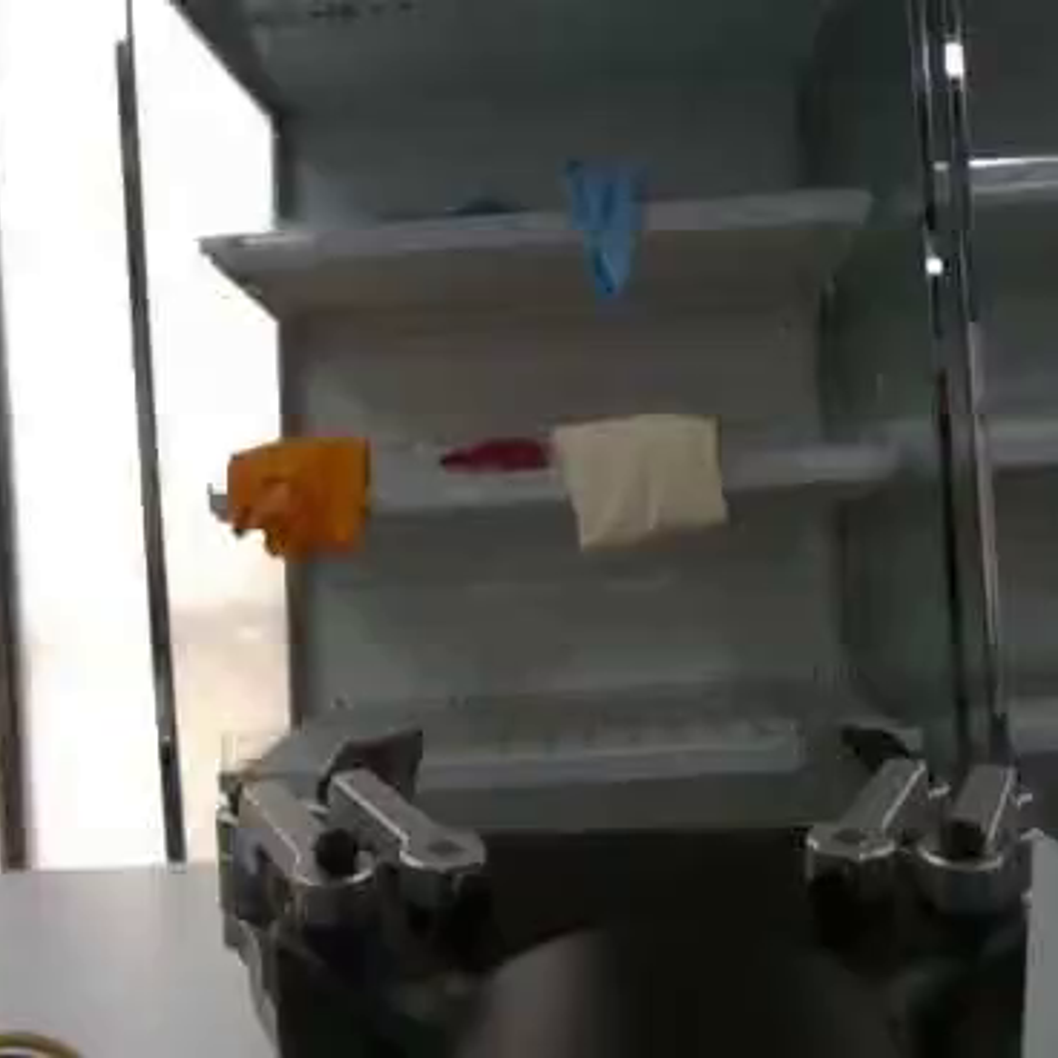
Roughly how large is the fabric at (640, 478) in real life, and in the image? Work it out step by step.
Actual span ≈ 18.8 cm
Edges: (568, 489), (716, 468)
Apparent span = sqrt((716 - 568)^2 + (489 - 468)^2) = 149 px
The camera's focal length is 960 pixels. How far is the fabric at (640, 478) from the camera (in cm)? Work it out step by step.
Distance = focal length * actual span / apparent span = 960 * 18.8 / 149 = 121.1 cm
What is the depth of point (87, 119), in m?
1.85
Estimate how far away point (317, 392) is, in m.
1.62
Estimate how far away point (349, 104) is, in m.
1.63
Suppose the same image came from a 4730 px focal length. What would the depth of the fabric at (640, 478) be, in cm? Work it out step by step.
Distance = focal length * actual span / apparent span = 4730 * 18.8 / 149 = 596.8 cm
